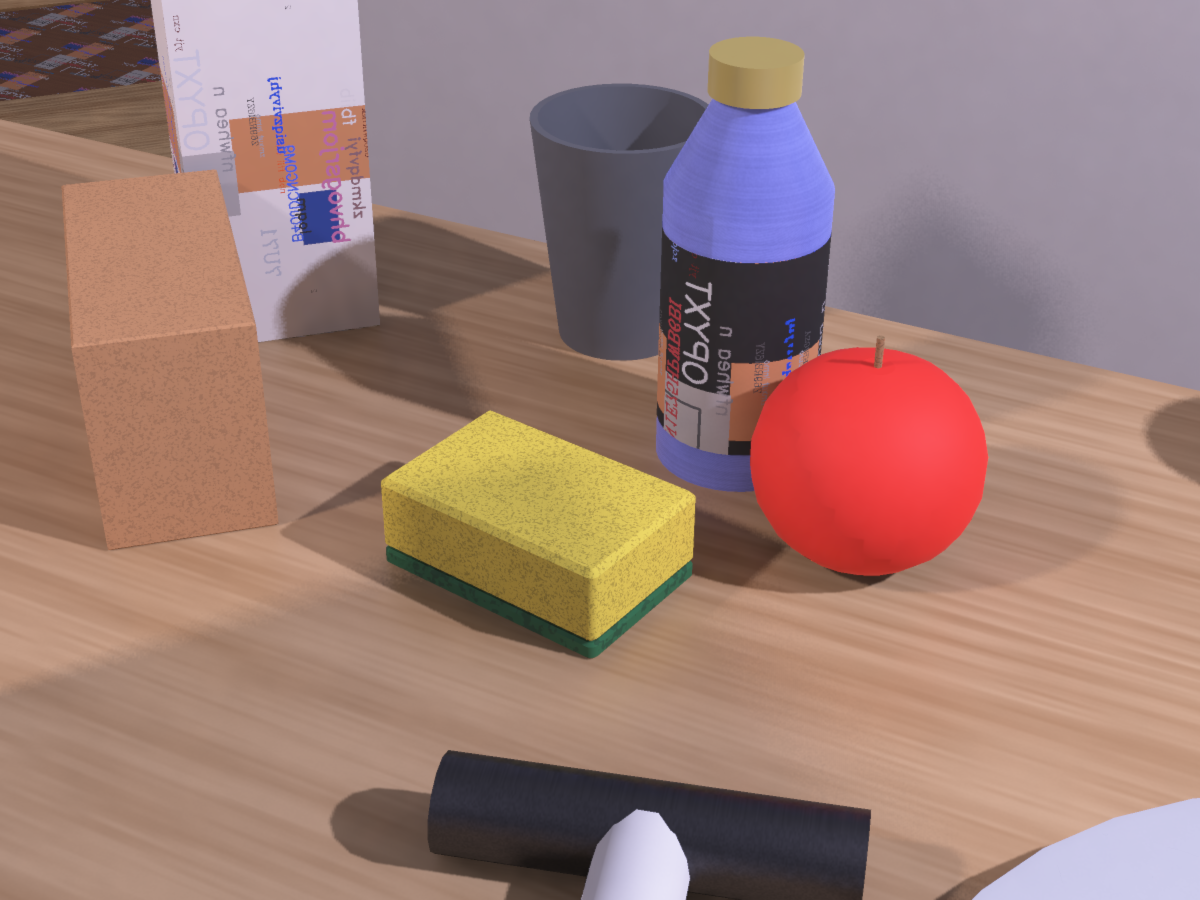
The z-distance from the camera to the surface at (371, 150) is 116.2 cm.
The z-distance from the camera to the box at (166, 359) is 53.1 cm.
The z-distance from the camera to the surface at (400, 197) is 117.0 cm.
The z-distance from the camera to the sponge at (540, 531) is 51.6 cm.
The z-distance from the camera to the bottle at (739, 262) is 54.7 cm.
